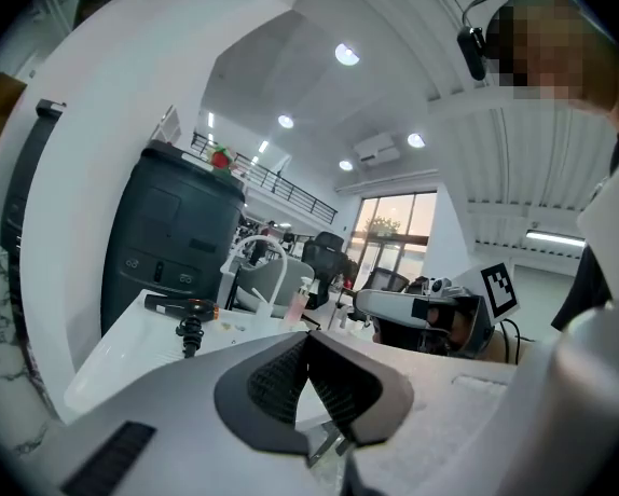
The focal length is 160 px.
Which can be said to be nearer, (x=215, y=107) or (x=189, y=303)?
(x=189, y=303)

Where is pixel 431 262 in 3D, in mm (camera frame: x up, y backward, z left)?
(-406, -3872, -3376)

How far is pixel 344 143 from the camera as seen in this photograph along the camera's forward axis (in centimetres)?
526.9

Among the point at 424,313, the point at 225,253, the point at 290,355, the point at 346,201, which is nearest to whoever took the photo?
the point at 290,355

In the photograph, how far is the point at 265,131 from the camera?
207.92 inches

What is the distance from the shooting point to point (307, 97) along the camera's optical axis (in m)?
3.793

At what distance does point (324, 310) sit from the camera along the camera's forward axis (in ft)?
6.799

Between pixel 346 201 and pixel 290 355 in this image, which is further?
pixel 346 201

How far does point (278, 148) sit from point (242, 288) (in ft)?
20.984

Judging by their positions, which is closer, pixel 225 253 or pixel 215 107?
pixel 225 253

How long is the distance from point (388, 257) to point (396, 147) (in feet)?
12.493

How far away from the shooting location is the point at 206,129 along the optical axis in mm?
4507

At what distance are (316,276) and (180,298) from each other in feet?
4.585

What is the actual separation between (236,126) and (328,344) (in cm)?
716.8

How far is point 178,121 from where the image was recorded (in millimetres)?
1552

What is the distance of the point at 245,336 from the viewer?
1.767 ft

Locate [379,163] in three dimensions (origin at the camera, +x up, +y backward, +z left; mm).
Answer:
(3196, -5457, -2619)

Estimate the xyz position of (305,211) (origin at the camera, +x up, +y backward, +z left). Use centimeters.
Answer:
(154.3, -682.9, 16.1)

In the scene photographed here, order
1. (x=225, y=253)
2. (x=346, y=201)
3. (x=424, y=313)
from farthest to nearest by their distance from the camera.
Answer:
(x=346, y=201), (x=225, y=253), (x=424, y=313)

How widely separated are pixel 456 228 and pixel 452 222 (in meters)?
0.211

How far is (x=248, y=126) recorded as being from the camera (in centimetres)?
514.0

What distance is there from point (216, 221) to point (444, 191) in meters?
5.848

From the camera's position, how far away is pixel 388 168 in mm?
5361
